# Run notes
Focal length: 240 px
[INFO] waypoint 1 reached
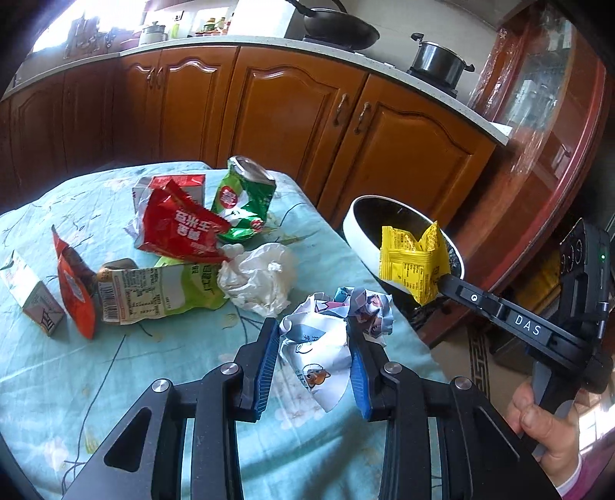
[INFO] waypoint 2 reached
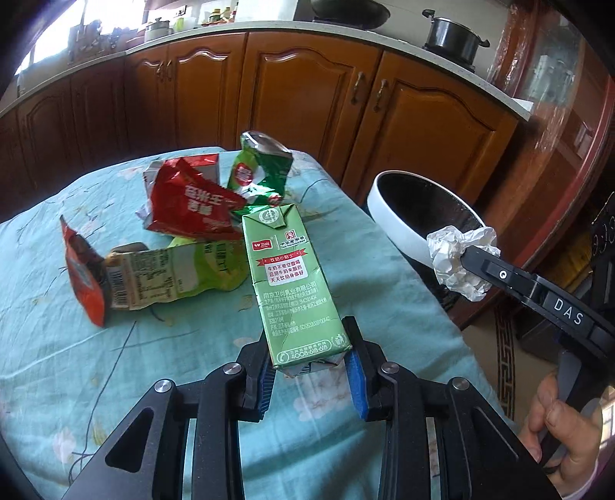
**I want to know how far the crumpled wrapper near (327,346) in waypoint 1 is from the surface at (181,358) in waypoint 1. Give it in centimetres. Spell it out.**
Twelve centimetres.

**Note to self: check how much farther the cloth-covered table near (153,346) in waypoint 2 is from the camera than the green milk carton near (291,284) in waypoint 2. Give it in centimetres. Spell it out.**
Four centimetres.

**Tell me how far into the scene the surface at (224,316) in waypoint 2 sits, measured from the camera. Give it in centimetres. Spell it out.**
Seventeen centimetres.

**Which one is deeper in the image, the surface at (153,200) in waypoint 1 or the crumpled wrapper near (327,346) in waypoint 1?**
The surface at (153,200) in waypoint 1.

